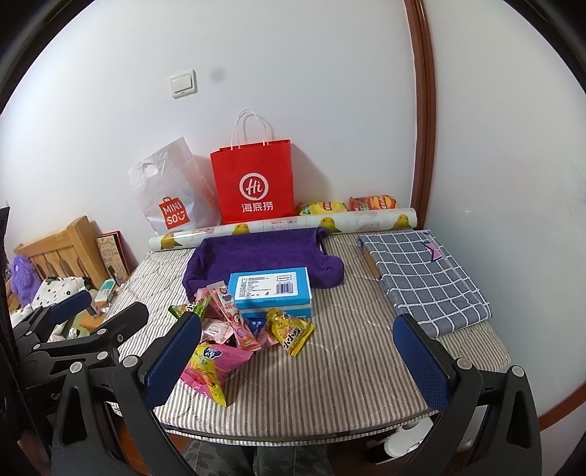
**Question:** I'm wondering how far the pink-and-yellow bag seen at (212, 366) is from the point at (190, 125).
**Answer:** Approx. 70.4 centimetres

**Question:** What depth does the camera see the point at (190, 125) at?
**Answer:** Approx. 60.5 centimetres

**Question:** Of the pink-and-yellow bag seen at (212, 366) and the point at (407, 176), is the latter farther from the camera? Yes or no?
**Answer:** Yes

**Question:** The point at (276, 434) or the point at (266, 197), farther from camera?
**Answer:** The point at (266, 197)

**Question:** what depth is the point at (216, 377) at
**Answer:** Approx. 27.0 centimetres

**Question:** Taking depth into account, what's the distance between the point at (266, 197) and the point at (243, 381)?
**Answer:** Approx. 49.9 centimetres

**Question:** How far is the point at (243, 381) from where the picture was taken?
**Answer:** Approx. 30.7 centimetres

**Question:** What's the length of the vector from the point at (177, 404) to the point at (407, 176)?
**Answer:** Approx. 94.1 centimetres

